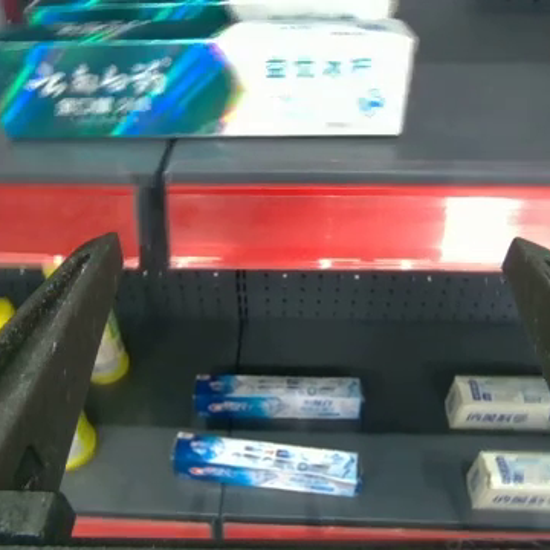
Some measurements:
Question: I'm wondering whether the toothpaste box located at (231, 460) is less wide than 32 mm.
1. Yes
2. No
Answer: 2. No

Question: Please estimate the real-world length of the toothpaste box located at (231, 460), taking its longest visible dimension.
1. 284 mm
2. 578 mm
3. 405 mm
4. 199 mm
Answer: 4. 199 mm

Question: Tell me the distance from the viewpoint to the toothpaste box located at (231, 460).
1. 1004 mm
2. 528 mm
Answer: 2. 528 mm

